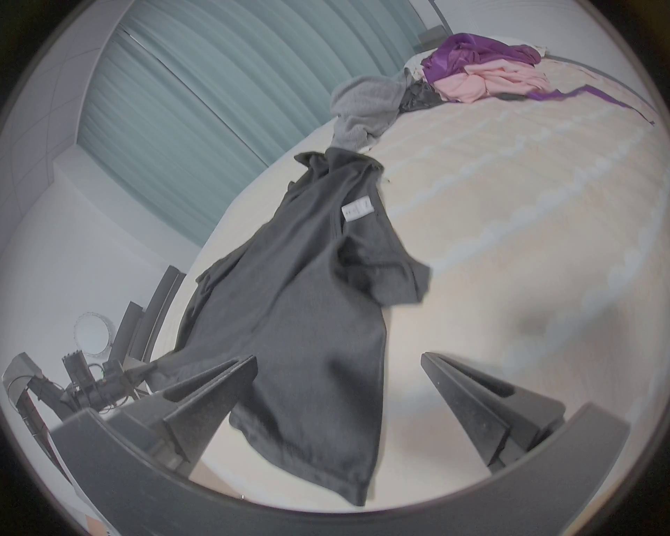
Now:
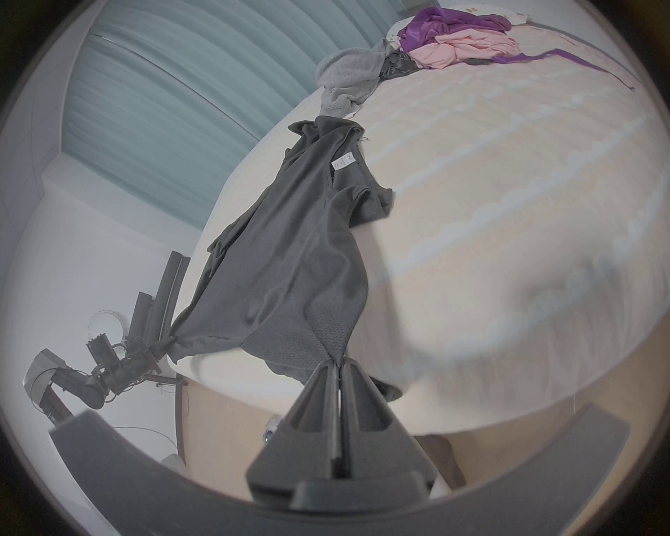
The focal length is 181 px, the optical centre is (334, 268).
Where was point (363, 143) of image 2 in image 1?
[383, 186]
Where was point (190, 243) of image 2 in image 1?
[188, 260]
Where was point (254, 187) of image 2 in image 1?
[253, 218]
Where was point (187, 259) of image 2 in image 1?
[183, 275]
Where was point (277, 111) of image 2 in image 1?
[289, 138]
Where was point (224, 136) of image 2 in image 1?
[233, 158]
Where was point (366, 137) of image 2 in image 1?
[386, 178]
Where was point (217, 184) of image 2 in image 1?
[222, 204]
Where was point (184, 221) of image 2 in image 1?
[185, 237]
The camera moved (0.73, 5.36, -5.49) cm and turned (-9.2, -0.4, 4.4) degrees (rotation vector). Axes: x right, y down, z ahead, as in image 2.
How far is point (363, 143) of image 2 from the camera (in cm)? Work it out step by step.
In image 1: (383, 186)
Lens distortion: too large to triangulate
Estimated depth ~ 23.9 cm
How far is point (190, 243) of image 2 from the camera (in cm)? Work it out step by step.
In image 1: (188, 260)
Lens distortion: too large to triangulate
Estimated depth ~ 207.5 cm
